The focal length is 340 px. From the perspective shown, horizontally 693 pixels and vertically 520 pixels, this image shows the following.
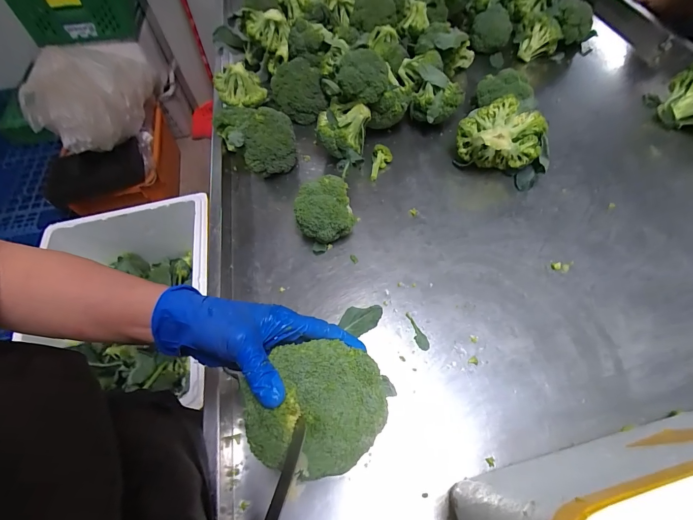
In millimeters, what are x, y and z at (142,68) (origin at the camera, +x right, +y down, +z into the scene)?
(-853, -804, 1411)

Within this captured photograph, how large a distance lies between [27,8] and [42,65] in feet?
0.881

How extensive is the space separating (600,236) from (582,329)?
0.175 m

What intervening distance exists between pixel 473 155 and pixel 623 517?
593mm

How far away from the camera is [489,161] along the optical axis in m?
0.658

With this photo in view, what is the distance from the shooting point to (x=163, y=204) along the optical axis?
3.154ft

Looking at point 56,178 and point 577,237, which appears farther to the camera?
point 56,178

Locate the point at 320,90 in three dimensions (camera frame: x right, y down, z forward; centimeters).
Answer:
(-5.5, -35.4, 70.2)

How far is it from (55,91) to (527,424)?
1.686m

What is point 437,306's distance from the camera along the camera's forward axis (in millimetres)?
529

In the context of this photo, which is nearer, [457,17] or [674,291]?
[674,291]

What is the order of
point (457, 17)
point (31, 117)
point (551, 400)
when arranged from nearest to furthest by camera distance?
point (551, 400)
point (457, 17)
point (31, 117)

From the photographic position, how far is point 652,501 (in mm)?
162

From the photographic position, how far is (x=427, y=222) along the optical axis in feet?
2.013

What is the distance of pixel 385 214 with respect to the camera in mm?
635

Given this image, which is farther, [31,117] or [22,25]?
[22,25]

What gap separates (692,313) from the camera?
0.503 metres

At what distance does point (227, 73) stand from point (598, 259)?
802mm

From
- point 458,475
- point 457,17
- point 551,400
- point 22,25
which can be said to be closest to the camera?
point 458,475

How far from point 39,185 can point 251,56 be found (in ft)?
5.016

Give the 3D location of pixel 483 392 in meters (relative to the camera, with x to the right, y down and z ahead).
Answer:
(0.189, 0.183, 0.465)

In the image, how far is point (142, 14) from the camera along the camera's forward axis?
1.503 metres

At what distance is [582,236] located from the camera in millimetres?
579
